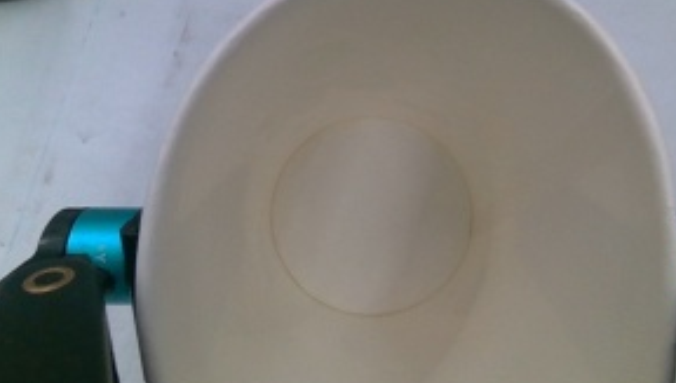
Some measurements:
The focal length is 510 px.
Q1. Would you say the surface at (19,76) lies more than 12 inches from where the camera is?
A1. Nope

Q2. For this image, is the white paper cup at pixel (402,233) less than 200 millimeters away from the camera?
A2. Yep

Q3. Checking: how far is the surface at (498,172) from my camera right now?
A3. 10.3 centimeters

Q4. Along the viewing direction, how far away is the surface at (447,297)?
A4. 11.2 centimeters

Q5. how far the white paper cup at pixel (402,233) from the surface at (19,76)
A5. 16.7 centimeters

